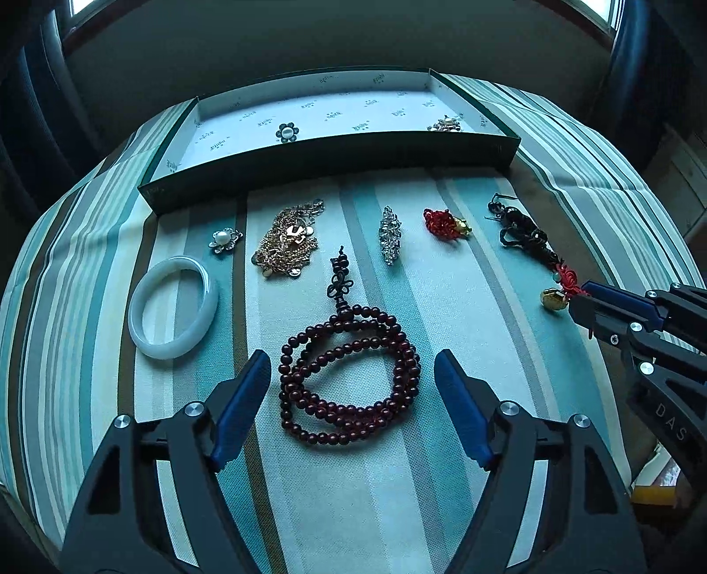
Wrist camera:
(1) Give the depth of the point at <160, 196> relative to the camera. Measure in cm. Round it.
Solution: ~17 cm
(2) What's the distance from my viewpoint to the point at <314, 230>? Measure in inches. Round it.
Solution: ~7 in
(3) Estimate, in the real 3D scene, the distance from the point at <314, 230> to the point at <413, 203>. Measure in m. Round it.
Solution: ~0.07 m
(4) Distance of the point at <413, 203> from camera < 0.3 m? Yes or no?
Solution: yes
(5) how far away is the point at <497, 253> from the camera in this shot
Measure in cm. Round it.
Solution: ~16 cm
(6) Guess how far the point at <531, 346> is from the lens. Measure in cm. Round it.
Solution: ~13 cm
